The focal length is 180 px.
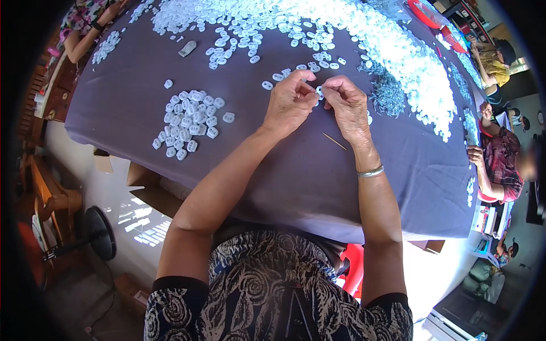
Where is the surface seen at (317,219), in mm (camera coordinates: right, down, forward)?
(72, 90, 338)

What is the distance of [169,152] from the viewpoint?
29.1 cm

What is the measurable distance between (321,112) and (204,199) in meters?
0.26

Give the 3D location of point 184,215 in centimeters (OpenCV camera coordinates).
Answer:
(-15.7, 6.7, 24.6)

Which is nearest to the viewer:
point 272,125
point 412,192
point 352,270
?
point 272,125

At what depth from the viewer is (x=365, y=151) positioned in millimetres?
275

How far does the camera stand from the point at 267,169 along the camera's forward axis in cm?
31.3

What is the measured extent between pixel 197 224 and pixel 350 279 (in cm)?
39.1

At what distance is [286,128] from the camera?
255 mm

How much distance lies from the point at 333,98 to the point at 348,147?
0.11m

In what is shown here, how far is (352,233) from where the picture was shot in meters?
0.37

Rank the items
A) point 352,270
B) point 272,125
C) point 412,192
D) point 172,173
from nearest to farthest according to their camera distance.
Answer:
point 272,125, point 172,173, point 412,192, point 352,270

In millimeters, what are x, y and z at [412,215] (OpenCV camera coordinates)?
(341, 107, 354)

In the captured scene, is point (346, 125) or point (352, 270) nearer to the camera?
point (346, 125)

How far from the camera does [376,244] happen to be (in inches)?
11.27

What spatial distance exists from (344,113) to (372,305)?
1.043 feet

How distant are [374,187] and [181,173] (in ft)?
1.19

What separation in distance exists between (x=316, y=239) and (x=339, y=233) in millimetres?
63

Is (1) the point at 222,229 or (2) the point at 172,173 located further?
(1) the point at 222,229

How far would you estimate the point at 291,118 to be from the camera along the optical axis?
250mm

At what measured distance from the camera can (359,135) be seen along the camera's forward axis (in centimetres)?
26.5

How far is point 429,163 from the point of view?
1.167ft
